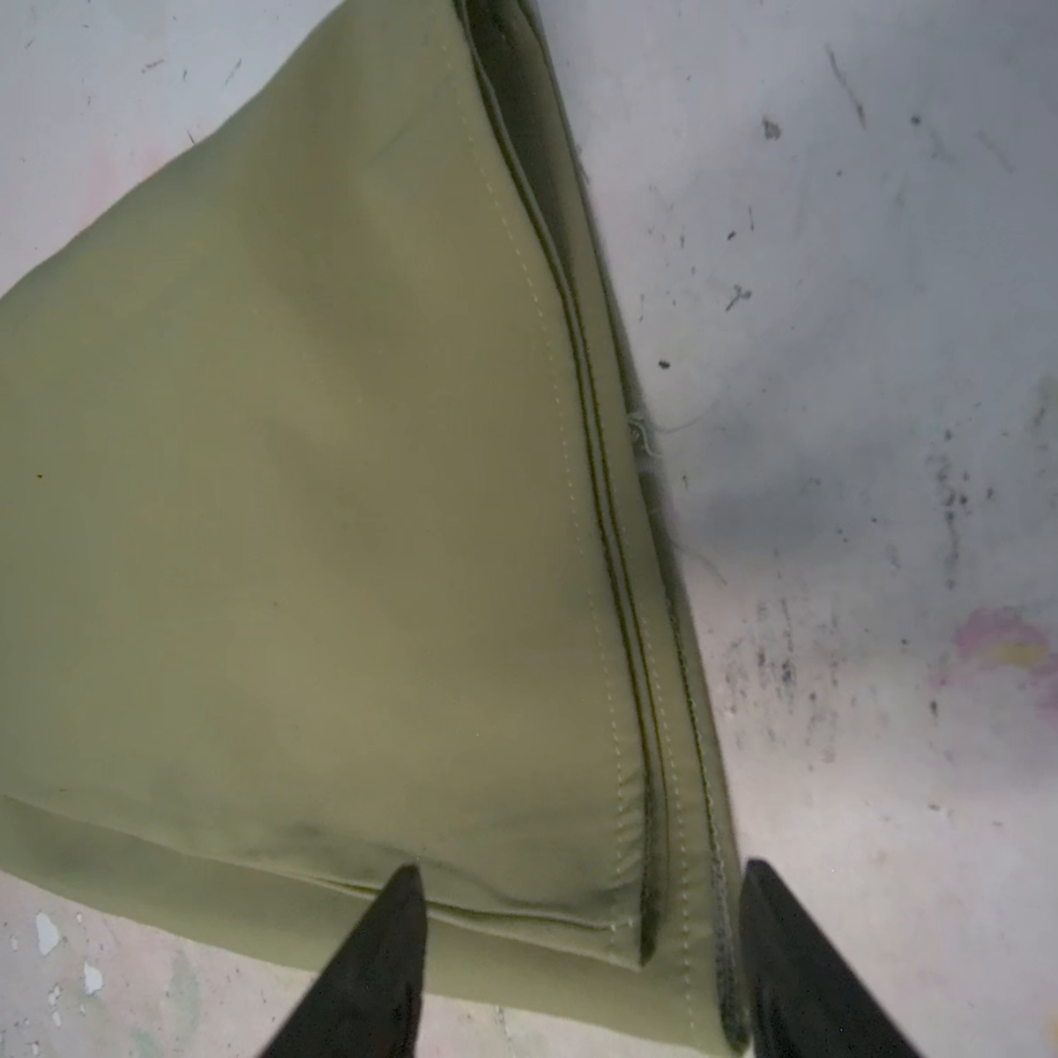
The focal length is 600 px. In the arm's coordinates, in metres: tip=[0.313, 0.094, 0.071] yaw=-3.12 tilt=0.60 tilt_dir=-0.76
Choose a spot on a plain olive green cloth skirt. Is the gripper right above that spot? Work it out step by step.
Plain olive green cloth skirt: pixel (220, 582)
Going straight down, the gripper lands at: (667, 764)
Gap right in the picture ≈ -0.136 m
Gap up in the picture ≈ 0.037 m
Picture right, in the arm's axes = (cos(yaw), sin(yaw)) = (cos(-3.12), sin(-3.12)) = (-1.000, -0.022)
Picture up, in the arm's axes = (-sin(yaw), cos(yaw)) = (0.022, -1.000)
Move = gap right * picture right + gap up * picture up = -0.136 * (-1.000, -0.022) + 0.037 * (0.022, -1.000) = (0.137, -0.034) m
New position = tip + move = (0.313, 0.094) + (0.137, -0.034) = (0.450, 0.060) m
Length of the move = sqrt(0.137^2 + (-0.034)^2) = 0.141 m
Lined up (within 0.02 m)? 0.141 >= 0.02, so no
